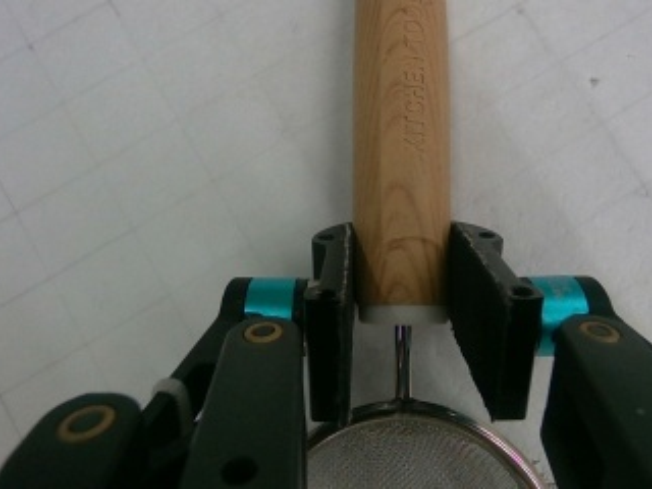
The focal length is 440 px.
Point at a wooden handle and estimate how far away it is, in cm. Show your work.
Position in the image: (400, 60)
Edges: (355, 161), (447, 161)
Apparent span = 447 - 355 = 92 px
Actual span: about 1.9 cm
Depth = focal length * actual span / apparent span = 440 * 1.9 / 92 = 9.1 cm
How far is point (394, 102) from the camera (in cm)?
9.1
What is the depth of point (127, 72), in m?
0.12
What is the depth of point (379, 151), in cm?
9.1
